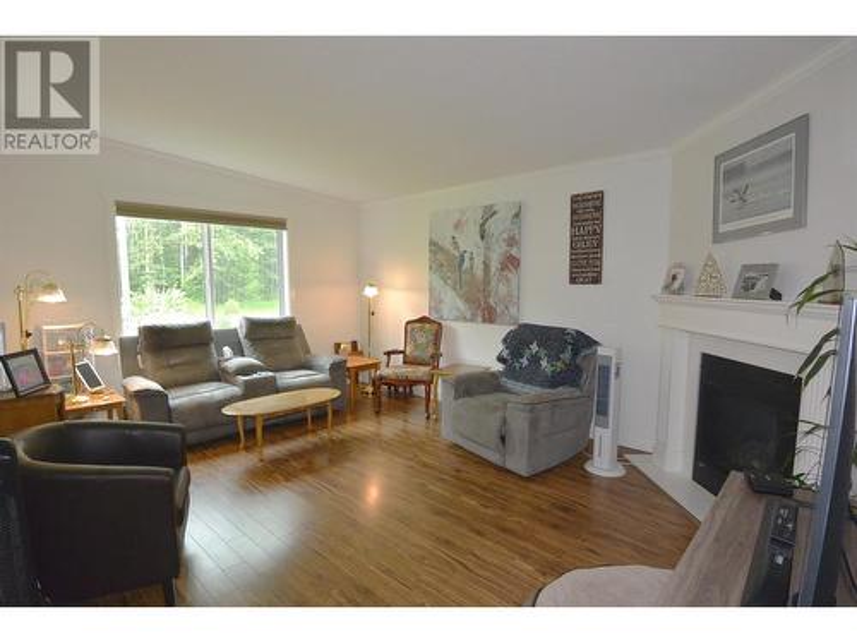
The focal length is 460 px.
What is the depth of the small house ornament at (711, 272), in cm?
272.3
